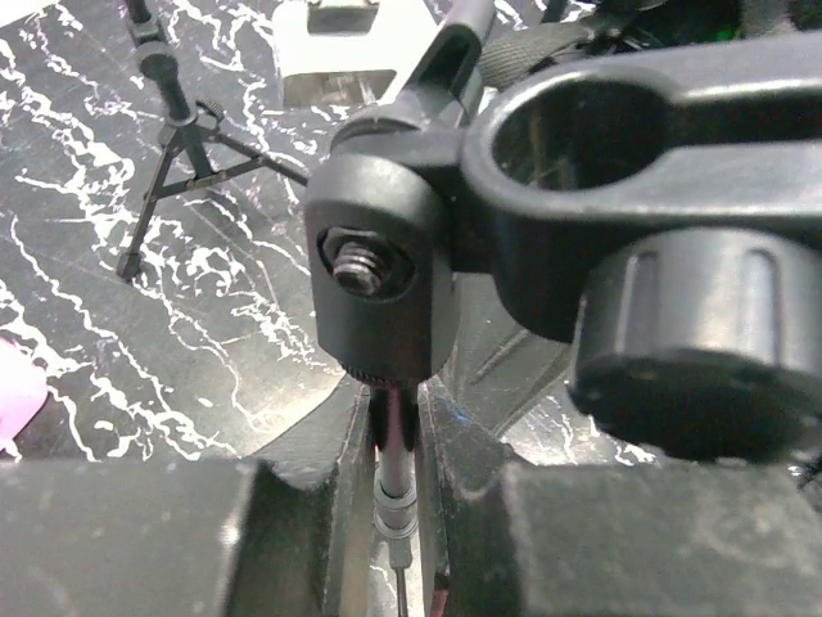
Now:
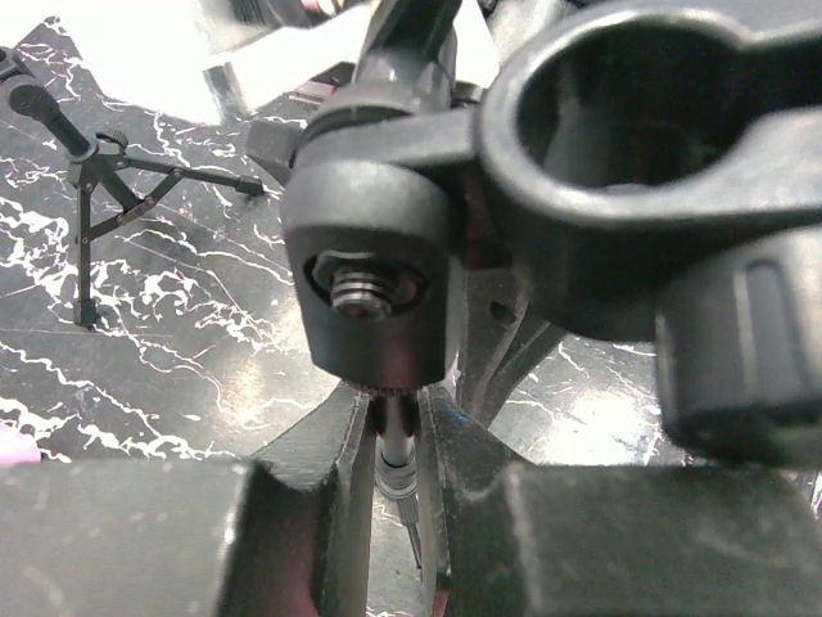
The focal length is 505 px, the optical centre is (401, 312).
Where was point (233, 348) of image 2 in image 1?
[261, 347]
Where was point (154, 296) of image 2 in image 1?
[199, 269]
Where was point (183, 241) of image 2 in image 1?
[241, 223]
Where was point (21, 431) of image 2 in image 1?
[34, 362]
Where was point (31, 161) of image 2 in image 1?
[114, 92]
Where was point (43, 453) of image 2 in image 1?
[50, 391]
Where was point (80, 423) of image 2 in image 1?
[94, 373]
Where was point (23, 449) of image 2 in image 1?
[32, 384]
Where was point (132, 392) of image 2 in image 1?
[153, 358]
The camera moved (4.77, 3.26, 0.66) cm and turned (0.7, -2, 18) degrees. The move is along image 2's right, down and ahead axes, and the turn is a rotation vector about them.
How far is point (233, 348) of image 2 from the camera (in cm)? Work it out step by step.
Match in image 1: (261, 347)
Lens distortion: small
Corrected for the turn = (261, 347) rotated by (-0.7, 2, -18) degrees = (298, 391)
Parallax in x = 298 - 233 = 65 px
Pixels from centre = 298 - 401 = -103 px
Depth = (focal length * move right - pixels from centre * move ahead) / parallax = (505 * 4.77 - (-103) * 0.66) / 65 = (2408.85 - (-67.98)) / 65 = 2476.83 / 65 = 38.1 cm
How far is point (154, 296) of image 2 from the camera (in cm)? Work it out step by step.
Match in image 1: (199, 269)
Lens distortion: small
Corrected for the turn = (199, 269) rotated by (-0.7, 2, -18) degrees = (217, 337)
Parallax in x = 217 - 154 = 63 px
Pixels from centre = 217 - 401 = -184 px
Depth = (focal length * move right - pixels from centre * move ahead) / parallax = (505 * 4.77 - (-184) * 0.66) / 63 = (2408.85 - (-121.44)) / 63 = 2530.29 / 63 = 40.2 cm
